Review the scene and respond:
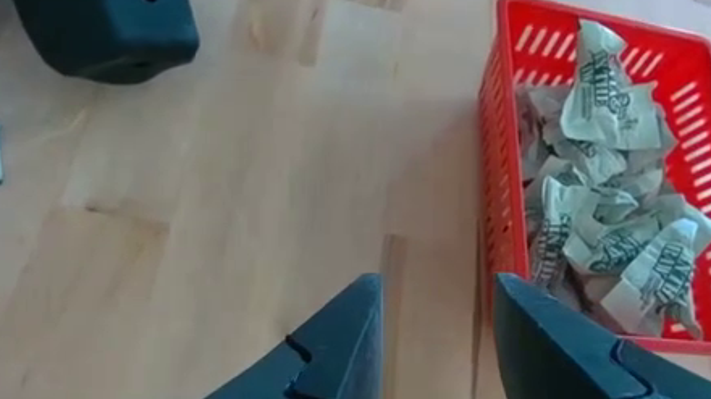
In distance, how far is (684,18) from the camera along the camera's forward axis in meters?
0.329

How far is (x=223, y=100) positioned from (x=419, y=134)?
0.301 feet

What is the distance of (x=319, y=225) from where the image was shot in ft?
0.746

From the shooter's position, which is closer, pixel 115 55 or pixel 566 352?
pixel 566 352

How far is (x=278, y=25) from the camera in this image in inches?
10.53

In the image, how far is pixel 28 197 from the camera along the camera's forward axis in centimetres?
21.2

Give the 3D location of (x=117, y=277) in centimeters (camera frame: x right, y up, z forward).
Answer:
(-8.9, -2.9, 20.5)

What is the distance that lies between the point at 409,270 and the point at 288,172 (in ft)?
0.224

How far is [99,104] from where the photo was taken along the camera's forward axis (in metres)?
0.233

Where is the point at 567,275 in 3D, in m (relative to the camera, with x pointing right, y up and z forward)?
(0.087, -0.031, 0.209)

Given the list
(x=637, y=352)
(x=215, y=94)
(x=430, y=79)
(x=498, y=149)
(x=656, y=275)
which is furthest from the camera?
(x=430, y=79)

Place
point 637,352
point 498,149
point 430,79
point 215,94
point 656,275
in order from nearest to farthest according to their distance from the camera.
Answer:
point 637,352, point 656,275, point 498,149, point 215,94, point 430,79

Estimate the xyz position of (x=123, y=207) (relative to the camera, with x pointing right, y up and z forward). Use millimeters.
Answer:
(-91, -3, 217)

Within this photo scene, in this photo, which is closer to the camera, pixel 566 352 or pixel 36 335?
pixel 566 352

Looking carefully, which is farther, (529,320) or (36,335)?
(36,335)

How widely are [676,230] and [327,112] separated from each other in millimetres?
158

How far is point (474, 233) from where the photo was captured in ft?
0.781

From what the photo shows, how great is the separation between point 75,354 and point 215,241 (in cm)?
6.2

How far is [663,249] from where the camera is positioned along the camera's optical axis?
0.190m

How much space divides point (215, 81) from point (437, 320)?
0.146 metres

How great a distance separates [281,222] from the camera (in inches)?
8.87

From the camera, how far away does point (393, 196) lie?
23.9 cm

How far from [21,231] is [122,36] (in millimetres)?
83
